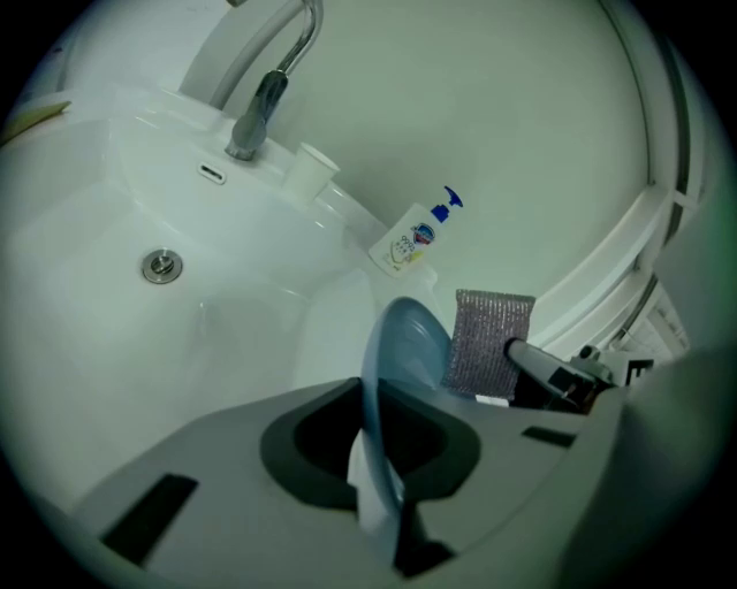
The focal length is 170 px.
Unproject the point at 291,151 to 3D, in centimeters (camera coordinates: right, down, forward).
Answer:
(-18.8, -35.4, 33.7)

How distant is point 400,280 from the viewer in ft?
1.244

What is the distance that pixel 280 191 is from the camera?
0.228m

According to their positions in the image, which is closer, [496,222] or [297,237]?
[297,237]

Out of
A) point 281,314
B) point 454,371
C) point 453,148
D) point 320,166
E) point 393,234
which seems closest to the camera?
point 454,371

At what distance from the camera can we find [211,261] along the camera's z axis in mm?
219

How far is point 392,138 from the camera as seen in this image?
34.6 cm

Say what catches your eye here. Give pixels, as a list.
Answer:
- plate (409,344)

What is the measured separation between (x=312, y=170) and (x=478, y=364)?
13.07 inches

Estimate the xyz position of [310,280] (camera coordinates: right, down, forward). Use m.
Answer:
(-0.103, -0.025, 0.300)

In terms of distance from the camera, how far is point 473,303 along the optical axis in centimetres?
17.5

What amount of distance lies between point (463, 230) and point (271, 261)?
56.0 centimetres

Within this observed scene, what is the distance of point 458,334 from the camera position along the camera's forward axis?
0.583 ft

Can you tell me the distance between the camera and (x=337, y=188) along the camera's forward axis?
0.306 meters

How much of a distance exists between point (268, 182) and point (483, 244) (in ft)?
2.146

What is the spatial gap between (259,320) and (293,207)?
181 mm

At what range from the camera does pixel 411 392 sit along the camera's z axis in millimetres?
87

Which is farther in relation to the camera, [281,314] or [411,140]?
[411,140]
